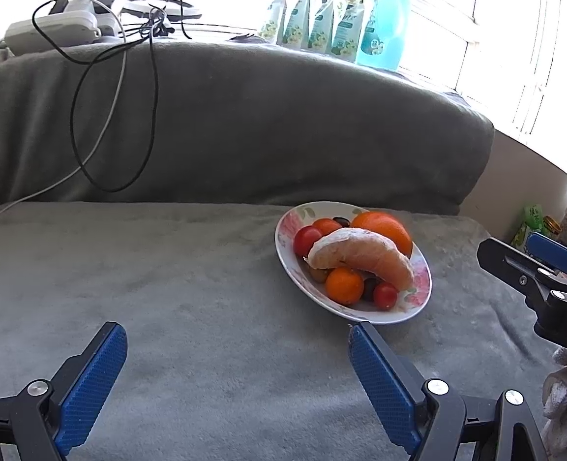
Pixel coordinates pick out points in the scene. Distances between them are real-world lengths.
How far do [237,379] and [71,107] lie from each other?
0.329 meters

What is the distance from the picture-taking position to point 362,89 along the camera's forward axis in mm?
354

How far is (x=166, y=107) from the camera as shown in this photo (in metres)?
0.302

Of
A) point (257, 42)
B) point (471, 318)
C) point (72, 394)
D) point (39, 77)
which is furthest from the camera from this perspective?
point (257, 42)

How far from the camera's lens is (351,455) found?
17.0cm

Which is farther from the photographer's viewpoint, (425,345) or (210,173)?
(210,173)

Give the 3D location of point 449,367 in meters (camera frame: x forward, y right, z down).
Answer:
(0.248, 0.172, 0.132)

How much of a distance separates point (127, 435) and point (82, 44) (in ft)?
1.311

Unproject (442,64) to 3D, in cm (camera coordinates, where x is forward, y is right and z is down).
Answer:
(117.7, 81.1, -80.6)

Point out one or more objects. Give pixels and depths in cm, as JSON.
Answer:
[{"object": "plate", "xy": [416, 308], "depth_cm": 26.5}]

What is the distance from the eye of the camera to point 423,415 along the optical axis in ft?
0.214

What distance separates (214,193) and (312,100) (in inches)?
6.89

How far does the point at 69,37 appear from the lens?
231 millimetres

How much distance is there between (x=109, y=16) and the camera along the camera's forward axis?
0.899 feet

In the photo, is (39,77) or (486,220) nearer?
(39,77)

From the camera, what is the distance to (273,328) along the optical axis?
0.251 metres

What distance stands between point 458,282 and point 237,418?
328 millimetres

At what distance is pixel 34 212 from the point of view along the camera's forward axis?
0.280 metres
